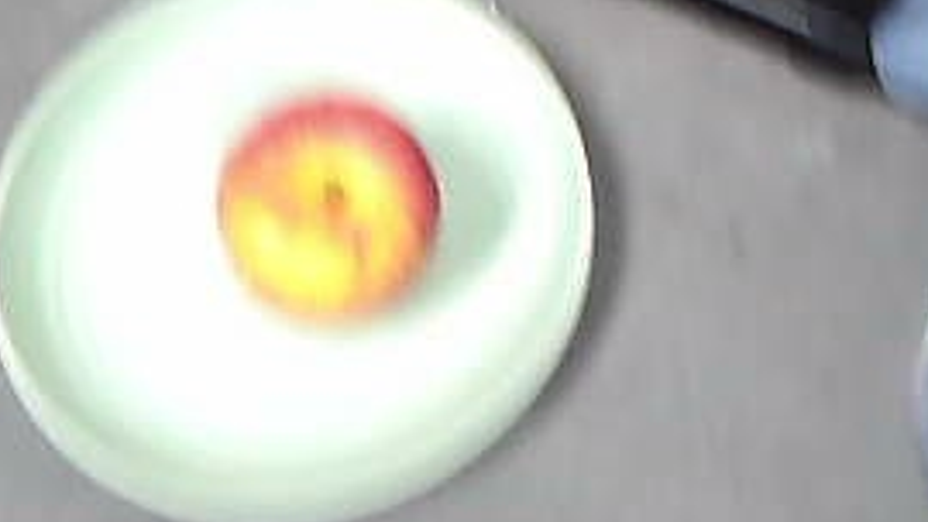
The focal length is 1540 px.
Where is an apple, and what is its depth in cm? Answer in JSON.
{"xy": [328, 194], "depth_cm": 46.3}
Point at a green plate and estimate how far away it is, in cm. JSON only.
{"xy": [214, 410], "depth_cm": 49.7}
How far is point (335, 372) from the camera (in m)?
0.500
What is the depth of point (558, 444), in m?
0.484
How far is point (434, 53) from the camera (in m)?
0.545
